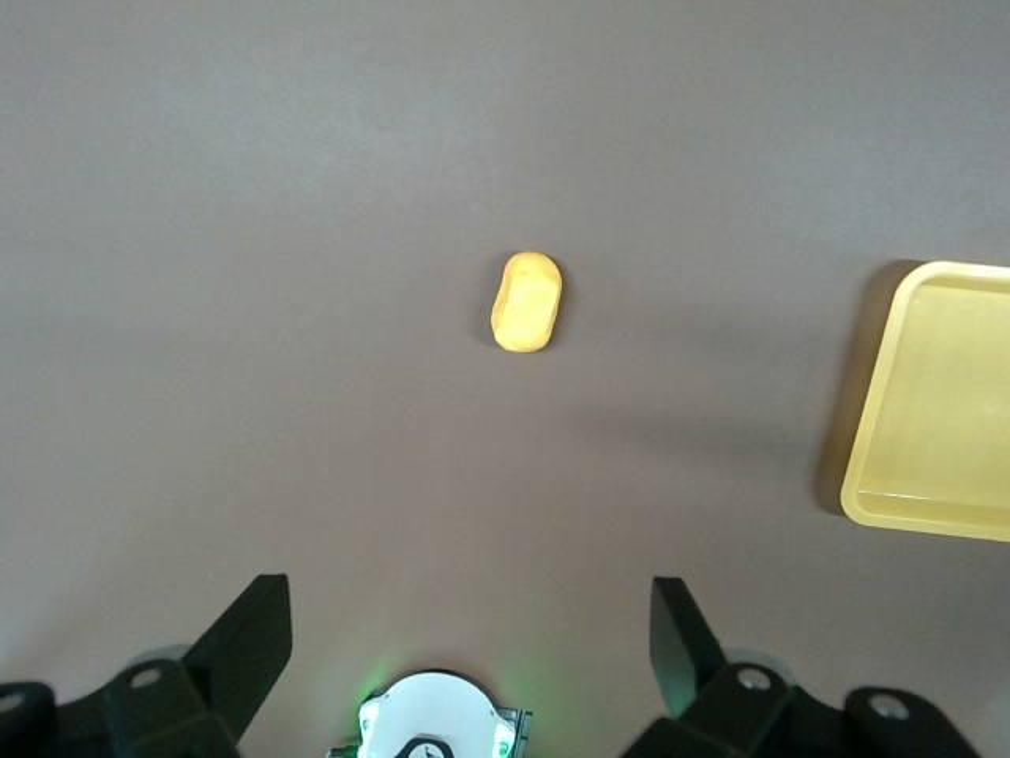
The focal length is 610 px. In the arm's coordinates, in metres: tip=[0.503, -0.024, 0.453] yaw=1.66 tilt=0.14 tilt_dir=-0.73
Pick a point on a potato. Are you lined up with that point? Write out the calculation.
Potato: pixel (526, 302)
Going straight down, the gripper lands at: (545, 364)
Error right in the image ≈ -0.014 m
Error up in the image ≈ 0.065 m
Image right, in the arm's axes = (cos(yaw), sin(yaw)) = (cos(1.66), sin(1.66)) = (-0.089, 0.996)
Image up, in the arm's axes = (-sin(yaw), cos(yaw)) = (-0.996, -0.089)
Move = error right · image right + error up · image up = -0.014 · (-0.089, 0.996) + 0.065 · (-0.996, -0.089) = (-0.063, -0.020) m
New position = tip + move = (0.503, -0.024) + (-0.063, -0.020) = (0.440, -0.044) m
Distance to move = √((-0.063)² + (-0.020)²) = 0.066 m
Lined up (within 0.02 m)? 0.066 ≥ 0.02, so no
